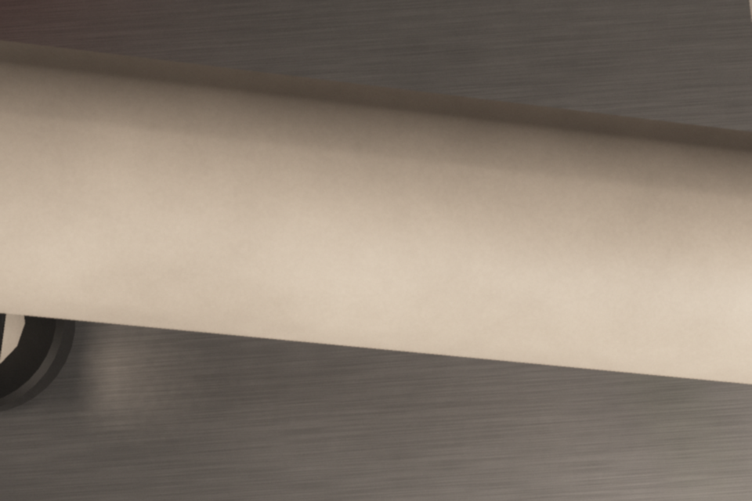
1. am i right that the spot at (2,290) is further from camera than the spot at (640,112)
nope
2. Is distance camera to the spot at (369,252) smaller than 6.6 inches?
nope
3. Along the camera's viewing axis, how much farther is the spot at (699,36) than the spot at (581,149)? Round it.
about 21 inches
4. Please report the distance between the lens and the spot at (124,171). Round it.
about 11 inches
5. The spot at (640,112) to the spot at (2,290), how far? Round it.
about 24 inches
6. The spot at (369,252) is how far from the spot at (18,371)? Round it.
about 21 inches
